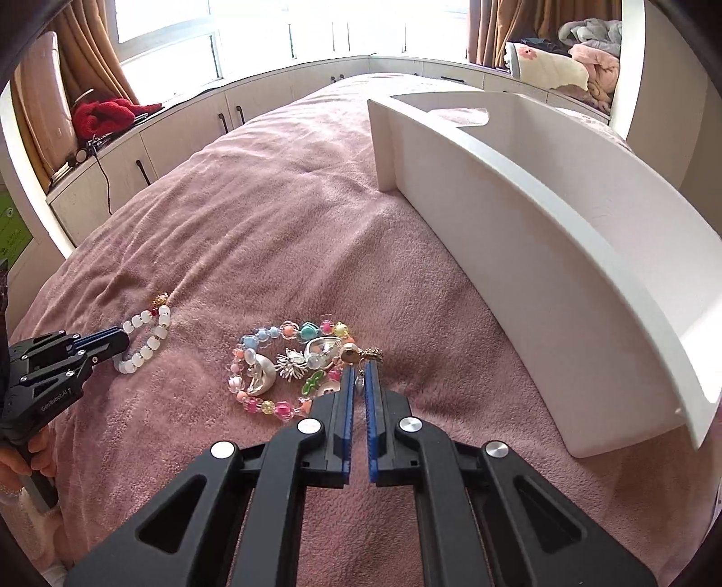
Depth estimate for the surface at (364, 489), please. 11.4 centimeters
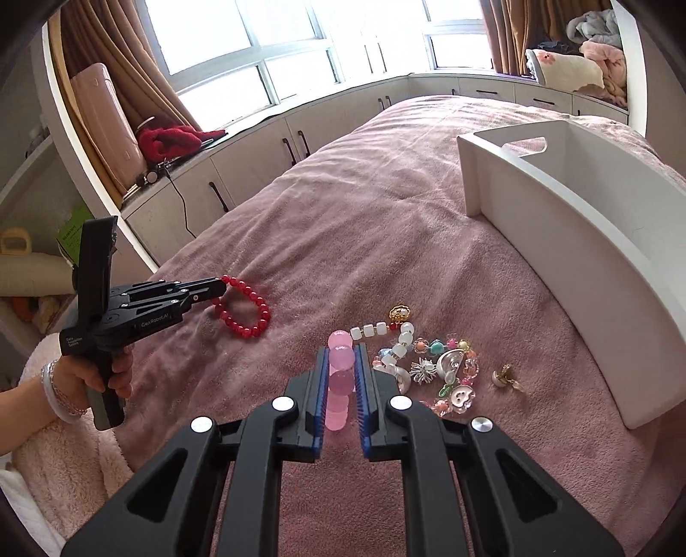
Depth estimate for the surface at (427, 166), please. 35.1 centimeters
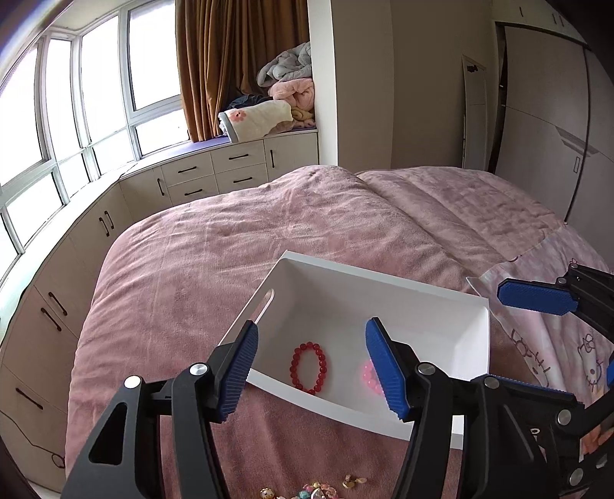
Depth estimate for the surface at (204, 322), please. 36.0 centimeters
